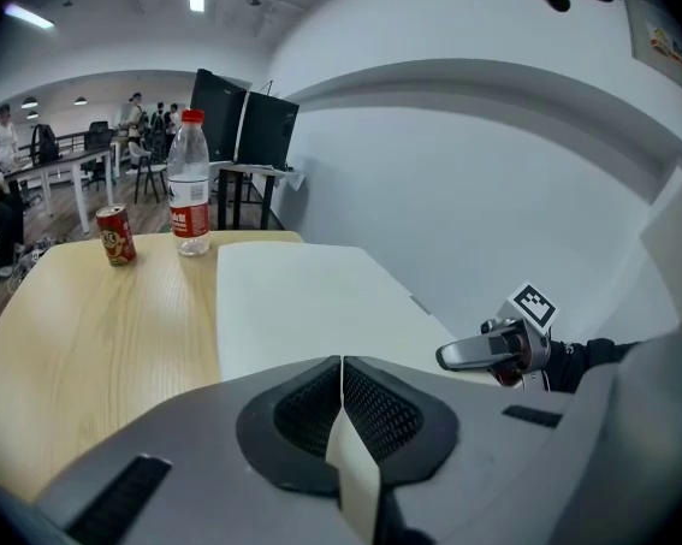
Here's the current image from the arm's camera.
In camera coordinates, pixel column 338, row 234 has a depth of 120.7 cm.
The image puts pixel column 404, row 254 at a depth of 83.4 cm.
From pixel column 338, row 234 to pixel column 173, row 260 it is 103.2 cm.
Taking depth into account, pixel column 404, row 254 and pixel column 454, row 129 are 59.6 cm apart.
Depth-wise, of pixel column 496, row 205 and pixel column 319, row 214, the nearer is pixel column 496, row 205.
